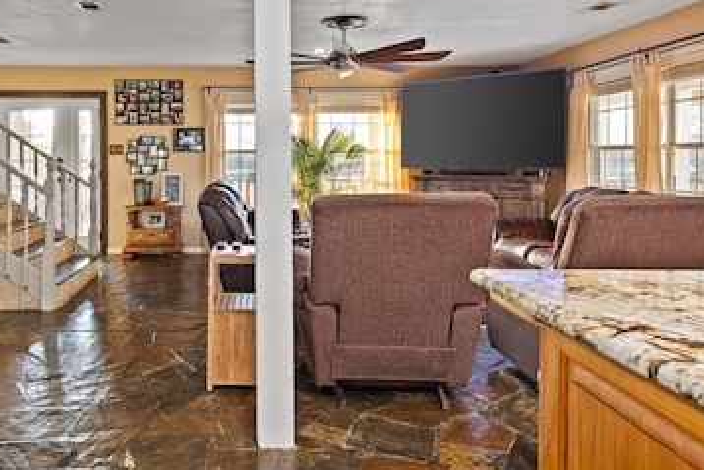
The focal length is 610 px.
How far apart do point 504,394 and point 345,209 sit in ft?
4.31

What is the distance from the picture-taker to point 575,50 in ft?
21.3

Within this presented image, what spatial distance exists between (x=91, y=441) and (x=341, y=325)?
1.23 meters

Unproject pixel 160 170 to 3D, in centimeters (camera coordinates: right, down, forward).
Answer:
(-237, -80, 718)

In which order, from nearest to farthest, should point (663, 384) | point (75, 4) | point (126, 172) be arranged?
point (663, 384)
point (75, 4)
point (126, 172)

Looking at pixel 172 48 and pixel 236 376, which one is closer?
pixel 236 376

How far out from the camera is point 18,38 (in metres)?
5.03

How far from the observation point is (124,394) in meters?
3.01

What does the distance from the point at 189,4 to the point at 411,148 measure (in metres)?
3.71

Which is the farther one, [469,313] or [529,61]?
[529,61]

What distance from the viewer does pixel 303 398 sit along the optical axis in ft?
10.2

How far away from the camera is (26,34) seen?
4878mm

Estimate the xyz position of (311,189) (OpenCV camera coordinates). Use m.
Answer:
(-0.51, -0.55, 7.20)

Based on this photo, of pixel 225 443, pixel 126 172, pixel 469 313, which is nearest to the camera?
pixel 225 443

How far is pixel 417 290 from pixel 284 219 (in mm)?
846

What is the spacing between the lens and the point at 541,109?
20.9 feet

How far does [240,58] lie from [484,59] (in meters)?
2.82

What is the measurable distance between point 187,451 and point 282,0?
73.0 inches

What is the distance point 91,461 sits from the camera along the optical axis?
7.76ft

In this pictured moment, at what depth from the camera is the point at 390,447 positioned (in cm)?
267

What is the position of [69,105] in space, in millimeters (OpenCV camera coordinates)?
(-3457, -1577, 6871)

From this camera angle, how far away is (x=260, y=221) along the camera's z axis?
2431 millimetres

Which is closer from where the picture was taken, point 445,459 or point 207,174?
point 445,459
